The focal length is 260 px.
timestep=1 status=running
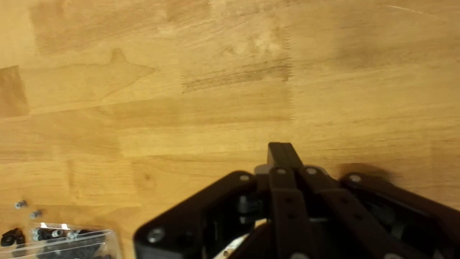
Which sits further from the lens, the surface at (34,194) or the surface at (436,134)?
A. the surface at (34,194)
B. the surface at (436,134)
A
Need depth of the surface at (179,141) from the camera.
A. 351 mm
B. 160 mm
A
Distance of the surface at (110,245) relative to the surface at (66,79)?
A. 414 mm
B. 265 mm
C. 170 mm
B
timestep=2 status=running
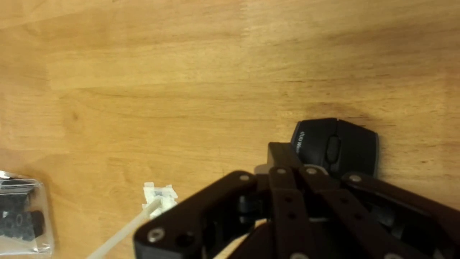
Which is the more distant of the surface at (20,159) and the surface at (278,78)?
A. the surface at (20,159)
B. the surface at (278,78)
A
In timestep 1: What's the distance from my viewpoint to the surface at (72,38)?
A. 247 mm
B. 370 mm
B
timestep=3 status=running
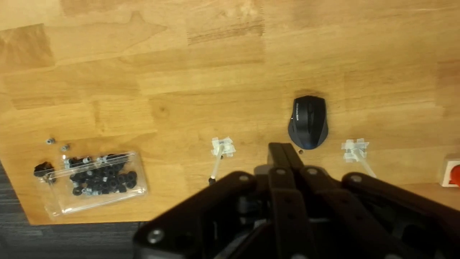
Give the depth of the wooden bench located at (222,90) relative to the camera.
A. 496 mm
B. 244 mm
A
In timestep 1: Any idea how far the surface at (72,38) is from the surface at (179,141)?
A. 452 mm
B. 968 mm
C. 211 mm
C
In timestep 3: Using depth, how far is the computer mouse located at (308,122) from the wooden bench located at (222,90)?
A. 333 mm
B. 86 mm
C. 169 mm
C
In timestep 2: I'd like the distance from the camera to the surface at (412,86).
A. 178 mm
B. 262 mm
A
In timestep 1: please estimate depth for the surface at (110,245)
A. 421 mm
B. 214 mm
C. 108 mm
A
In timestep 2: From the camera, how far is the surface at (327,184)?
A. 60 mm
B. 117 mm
B
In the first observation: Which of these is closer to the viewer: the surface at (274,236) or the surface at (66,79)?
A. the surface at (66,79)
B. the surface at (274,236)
B
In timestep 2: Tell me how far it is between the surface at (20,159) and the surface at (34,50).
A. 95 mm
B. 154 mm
B
